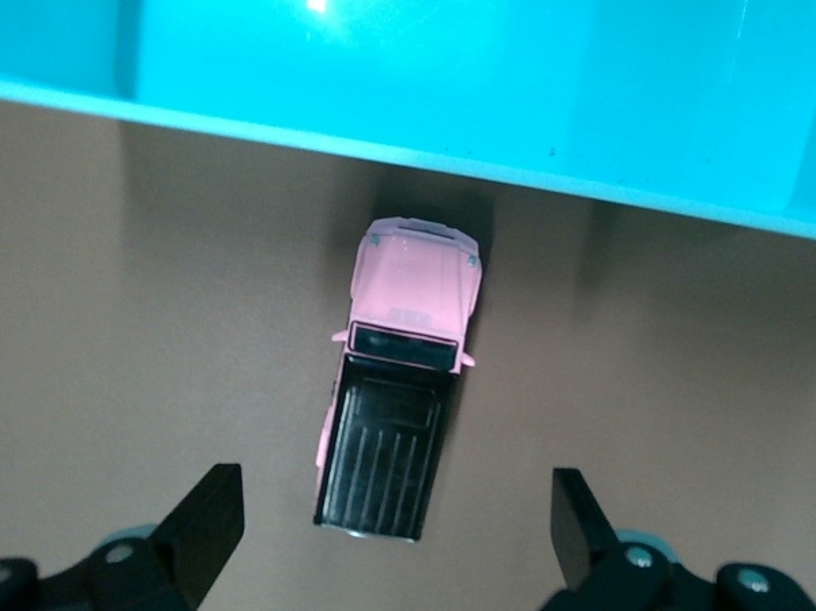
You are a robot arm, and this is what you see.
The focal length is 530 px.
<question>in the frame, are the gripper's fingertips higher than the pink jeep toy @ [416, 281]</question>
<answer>No.</answer>
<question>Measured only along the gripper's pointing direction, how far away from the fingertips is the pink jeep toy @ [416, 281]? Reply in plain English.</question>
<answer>The gripper's remaining advance to be level with the pink jeep toy @ [416, 281] is 5.0 centimetres.</answer>
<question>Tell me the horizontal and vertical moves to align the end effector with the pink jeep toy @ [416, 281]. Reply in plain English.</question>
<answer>The end effector points straight at the pink jeep toy @ [416, 281] after shifting 0.3 centimetres right and 5.7 centimetres up.</answer>
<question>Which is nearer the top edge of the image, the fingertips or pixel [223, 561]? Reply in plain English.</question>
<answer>The fingertips are closer to the top edge than pixel [223, 561].</answer>
